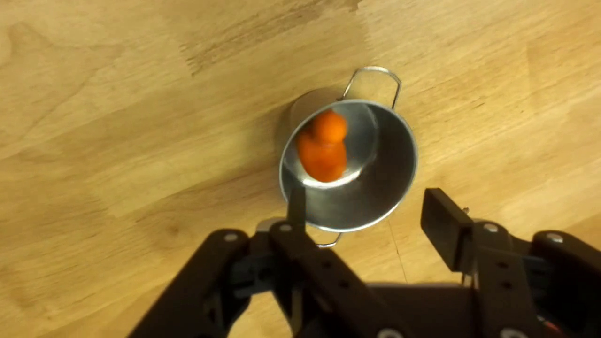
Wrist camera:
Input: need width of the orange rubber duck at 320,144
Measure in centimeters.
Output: 3.6 centimeters wide.
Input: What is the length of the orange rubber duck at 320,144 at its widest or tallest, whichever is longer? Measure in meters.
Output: My estimate is 0.053 meters.
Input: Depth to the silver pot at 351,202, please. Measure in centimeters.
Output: It's roughly 27.8 centimeters from the lens.
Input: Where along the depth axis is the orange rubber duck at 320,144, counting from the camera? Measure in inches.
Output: The depth is 9.6 inches.
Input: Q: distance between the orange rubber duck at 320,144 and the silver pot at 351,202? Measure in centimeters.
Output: It's about 6.2 centimeters.
